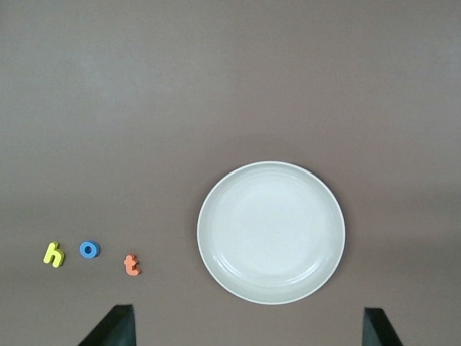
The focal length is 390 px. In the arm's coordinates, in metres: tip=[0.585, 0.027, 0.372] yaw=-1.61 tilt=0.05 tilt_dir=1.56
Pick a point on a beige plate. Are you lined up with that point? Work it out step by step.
Beige plate: pixel (271, 233)
Going straight down, the gripper lands at: (282, 187)
Offset right in the picture ≈ -0.016 m
Offset up in the picture ≈ -0.066 m
Picture right, in the arm's axes = (cos(yaw), sin(yaw)) = (cos(-1.61), sin(-1.61)) = (-0.039, -0.999)
Picture up, in the arm's axes = (-sin(yaw), cos(yaw)) = (0.999, -0.039)
Move = offset right × picture right + offset up × picture up = -0.016 × (-0.039, -0.999) + (-0.066) × (0.999, -0.039) = (-0.065, 0.019) m
Target = tip + move = (0.585, 0.027) + (-0.065, 0.019) = (0.520, 0.046) m
Length of the move = √((-0.065)² + 0.019²) = 0.068 m
Lined up (within 0.02 m)? 0.068 ≥ 0.02, so no
